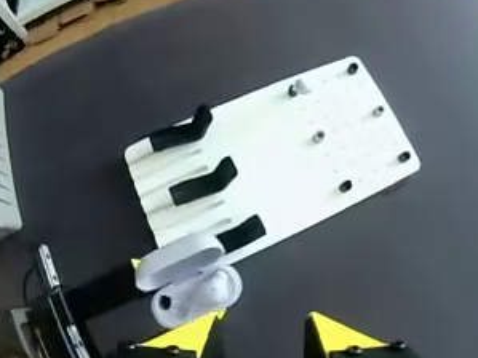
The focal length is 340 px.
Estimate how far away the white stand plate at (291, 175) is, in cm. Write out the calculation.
Actual span ≈ 16.0 cm
Opposite edges: (241, 96), (301, 230)
Span in pixels = √((301 - 241)² + (230 - 96)²) = 147 px
Distance from the camera = focal length × actual span / span in pixels = 340 × 16.0 / 147 = 37.0 cm
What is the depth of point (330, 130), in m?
0.362
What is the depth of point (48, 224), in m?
0.324
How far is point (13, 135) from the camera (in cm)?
34.1
